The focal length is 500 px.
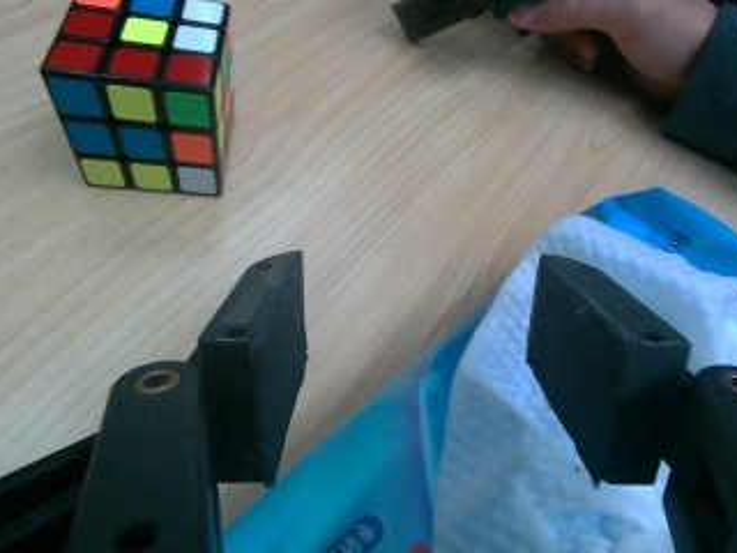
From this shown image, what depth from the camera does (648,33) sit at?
0.27 metres

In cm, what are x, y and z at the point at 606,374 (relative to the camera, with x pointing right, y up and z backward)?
(3.7, -1.5, -7.6)

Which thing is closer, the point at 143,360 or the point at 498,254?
the point at 143,360

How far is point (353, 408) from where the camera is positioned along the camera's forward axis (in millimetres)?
181

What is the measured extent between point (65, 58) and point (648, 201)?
0.20 m

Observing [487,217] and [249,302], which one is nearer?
[249,302]

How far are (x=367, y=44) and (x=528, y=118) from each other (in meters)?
0.11

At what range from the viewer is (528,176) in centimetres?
26.5

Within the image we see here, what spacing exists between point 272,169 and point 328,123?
0.04 metres

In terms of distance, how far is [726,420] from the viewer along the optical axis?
2.39 inches

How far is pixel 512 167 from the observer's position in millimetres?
266

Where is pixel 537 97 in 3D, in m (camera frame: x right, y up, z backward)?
(0.104, 0.109, -0.304)

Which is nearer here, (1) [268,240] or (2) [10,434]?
(2) [10,434]

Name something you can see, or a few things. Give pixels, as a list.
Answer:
- blue pack (346, 508)
- white wipe (496, 450)

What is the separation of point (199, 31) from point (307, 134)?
0.07m

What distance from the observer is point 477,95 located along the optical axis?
29.4 centimetres

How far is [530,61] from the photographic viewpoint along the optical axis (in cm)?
32.5

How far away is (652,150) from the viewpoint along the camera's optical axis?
29.8 cm
